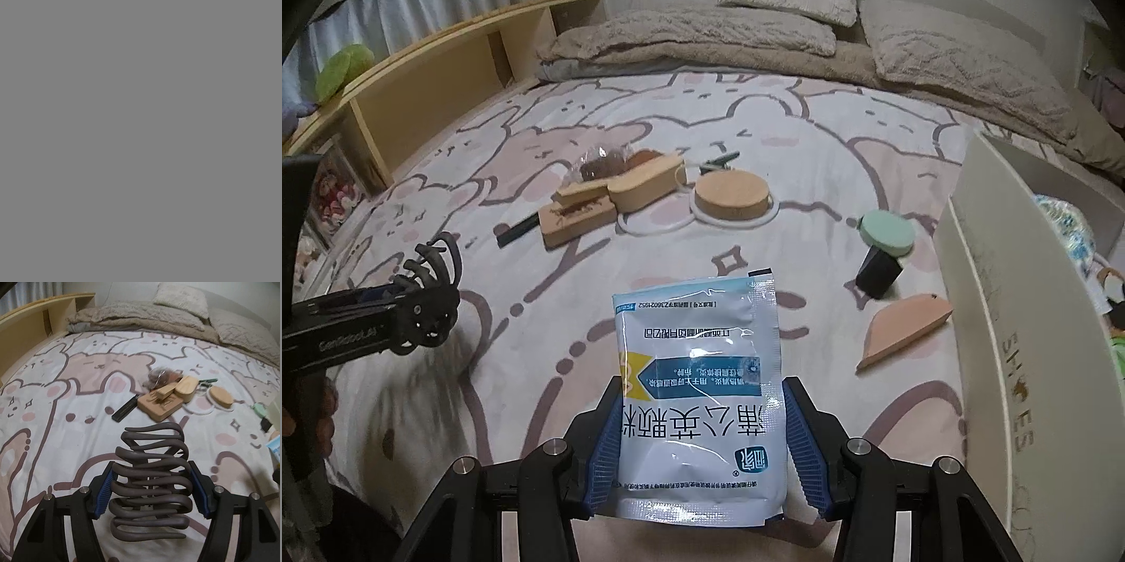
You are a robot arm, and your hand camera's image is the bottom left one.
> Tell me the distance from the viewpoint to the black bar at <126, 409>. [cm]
I'd estimate 25 cm.
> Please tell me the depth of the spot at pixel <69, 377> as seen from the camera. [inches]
The depth is 13 in.
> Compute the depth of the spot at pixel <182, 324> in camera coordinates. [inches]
Close to 23 in.
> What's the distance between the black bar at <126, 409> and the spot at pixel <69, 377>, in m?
Roughly 0.22 m in a straight line.
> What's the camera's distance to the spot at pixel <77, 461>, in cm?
About 18 cm from the camera.
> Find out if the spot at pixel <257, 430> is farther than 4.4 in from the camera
Yes.
